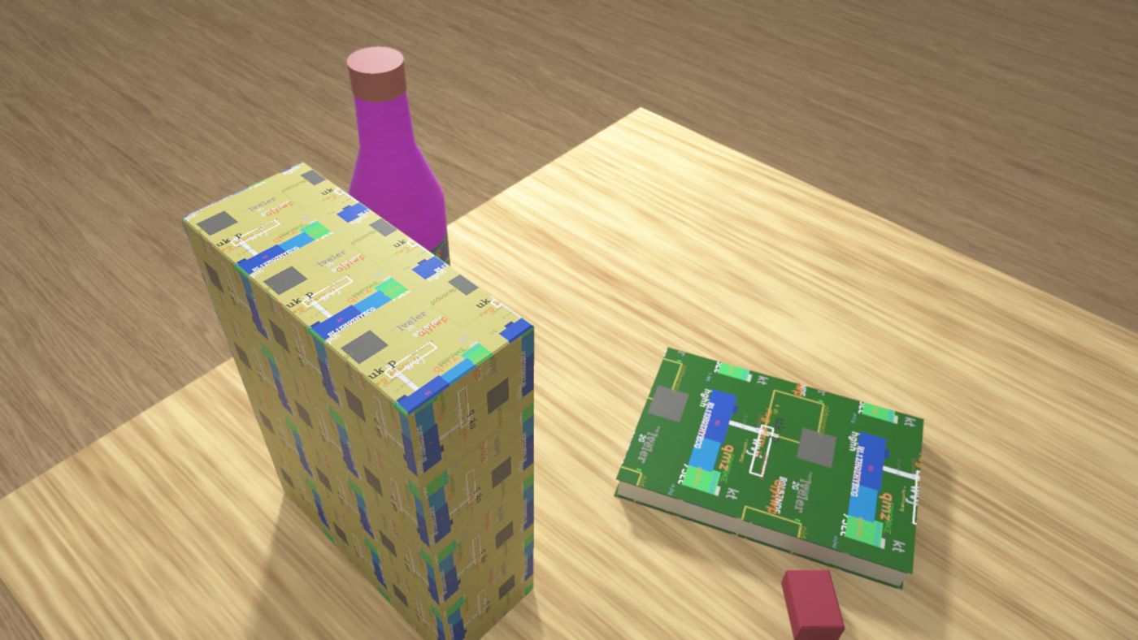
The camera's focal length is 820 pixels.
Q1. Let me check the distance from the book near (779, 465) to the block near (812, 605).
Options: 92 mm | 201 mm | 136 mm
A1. 92 mm

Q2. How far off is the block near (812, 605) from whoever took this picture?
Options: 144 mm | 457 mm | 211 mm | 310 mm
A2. 457 mm

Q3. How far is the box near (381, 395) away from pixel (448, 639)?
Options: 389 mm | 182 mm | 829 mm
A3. 182 mm

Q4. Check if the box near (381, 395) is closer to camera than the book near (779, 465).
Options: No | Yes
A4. Yes

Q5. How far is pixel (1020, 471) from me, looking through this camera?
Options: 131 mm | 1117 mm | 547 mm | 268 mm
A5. 547 mm

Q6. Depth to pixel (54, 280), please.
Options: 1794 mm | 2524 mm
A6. 1794 mm

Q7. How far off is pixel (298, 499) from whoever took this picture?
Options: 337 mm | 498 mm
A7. 498 mm

